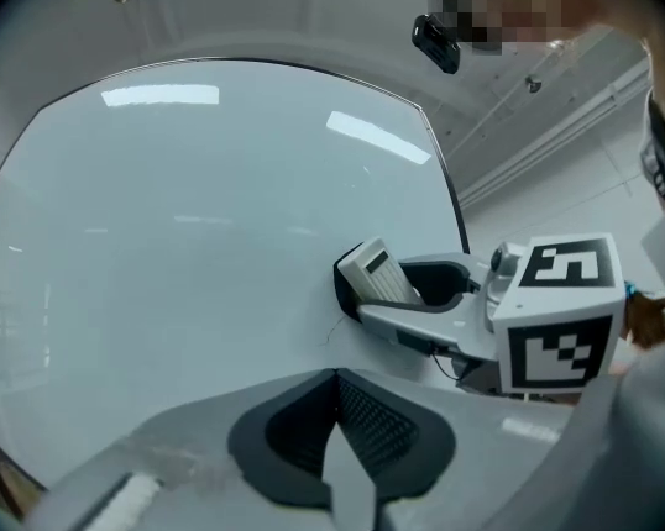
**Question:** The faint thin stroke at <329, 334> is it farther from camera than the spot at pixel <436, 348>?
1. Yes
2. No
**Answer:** 1

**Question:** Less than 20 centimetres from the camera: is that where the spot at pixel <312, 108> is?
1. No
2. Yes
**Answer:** 1

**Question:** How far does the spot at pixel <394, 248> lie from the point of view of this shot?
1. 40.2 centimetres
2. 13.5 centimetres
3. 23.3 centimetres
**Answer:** 3

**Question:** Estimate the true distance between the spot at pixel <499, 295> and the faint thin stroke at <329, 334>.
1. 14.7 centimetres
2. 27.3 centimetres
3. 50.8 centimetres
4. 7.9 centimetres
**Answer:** 1

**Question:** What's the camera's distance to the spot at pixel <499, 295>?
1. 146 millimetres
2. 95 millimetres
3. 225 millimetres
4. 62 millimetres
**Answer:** 2

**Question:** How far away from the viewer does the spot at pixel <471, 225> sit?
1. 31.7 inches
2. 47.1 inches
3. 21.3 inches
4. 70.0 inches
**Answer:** 4

